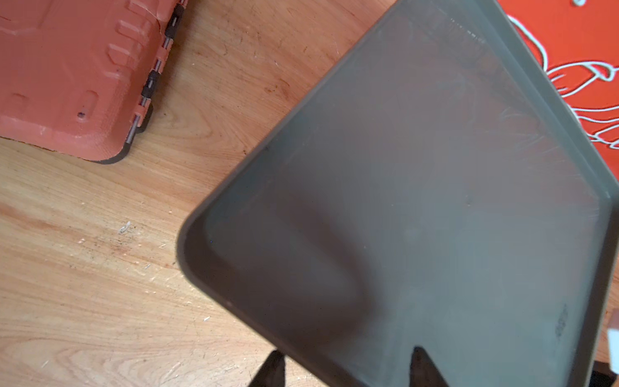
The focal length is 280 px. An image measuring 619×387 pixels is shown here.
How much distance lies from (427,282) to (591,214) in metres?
0.151

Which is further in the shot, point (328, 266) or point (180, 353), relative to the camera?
point (180, 353)

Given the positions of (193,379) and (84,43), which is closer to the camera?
(84,43)

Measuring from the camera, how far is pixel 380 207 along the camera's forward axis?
12.1cm

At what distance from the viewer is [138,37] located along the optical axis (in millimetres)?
247

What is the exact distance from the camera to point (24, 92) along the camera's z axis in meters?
0.219

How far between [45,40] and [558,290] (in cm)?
37.7

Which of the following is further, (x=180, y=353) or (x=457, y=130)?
(x=180, y=353)

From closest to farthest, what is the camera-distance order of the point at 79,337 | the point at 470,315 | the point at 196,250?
1. the point at 196,250
2. the point at 470,315
3. the point at 79,337

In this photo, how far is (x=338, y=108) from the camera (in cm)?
12.1

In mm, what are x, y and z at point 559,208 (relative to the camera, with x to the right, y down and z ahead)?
(160, 9, 158)

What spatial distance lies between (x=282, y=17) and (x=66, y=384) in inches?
15.49

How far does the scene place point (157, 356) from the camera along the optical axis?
0.858ft

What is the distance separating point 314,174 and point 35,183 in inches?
10.47

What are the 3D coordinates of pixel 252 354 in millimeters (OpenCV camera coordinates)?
(-55, 151, 282)

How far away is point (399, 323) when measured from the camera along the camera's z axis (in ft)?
0.393

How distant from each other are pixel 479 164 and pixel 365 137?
7.0cm

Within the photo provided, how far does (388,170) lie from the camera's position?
124 mm

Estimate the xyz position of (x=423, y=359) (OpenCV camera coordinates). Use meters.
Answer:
(0.035, 0.047, 0.079)

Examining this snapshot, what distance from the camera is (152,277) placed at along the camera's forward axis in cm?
27.1

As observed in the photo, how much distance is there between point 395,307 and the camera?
12.0 centimetres

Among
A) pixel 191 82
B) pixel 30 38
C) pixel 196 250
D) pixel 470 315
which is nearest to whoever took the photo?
pixel 196 250

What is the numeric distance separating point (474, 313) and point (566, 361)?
0.080m
